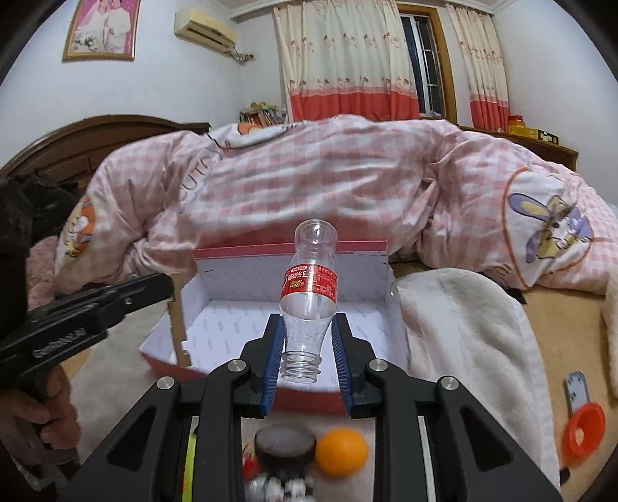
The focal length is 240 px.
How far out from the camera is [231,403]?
0.199 feet

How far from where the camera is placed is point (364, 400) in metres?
0.07

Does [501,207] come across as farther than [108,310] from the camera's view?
Yes

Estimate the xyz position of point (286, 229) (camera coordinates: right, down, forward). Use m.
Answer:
(-0.030, -0.039, 0.308)

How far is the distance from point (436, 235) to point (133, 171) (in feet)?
2.02

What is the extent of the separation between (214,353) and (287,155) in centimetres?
28.5

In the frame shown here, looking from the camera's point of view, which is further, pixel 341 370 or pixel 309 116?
pixel 309 116

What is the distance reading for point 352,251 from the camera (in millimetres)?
281

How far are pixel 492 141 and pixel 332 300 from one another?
1.457 ft

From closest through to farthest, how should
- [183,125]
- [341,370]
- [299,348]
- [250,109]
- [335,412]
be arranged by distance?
1. [341,370]
2. [299,348]
3. [335,412]
4. [183,125]
5. [250,109]

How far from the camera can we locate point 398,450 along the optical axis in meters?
0.04

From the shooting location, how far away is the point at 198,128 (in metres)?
1.51

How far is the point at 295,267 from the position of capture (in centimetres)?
12.8

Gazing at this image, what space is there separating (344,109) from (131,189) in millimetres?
2342

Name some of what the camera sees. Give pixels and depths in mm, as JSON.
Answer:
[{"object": "red label", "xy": [310, 280], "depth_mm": 119}, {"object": "black round lid", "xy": [285, 444], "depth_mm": 137}, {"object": "pink checked quilt", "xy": [328, 173], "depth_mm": 301}, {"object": "orange ball", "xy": [342, 451], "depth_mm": 123}]

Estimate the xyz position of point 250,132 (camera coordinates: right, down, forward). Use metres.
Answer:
(-0.108, -0.229, 0.377)

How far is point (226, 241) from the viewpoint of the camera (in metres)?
0.32

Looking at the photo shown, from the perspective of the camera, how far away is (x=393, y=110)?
1963 mm
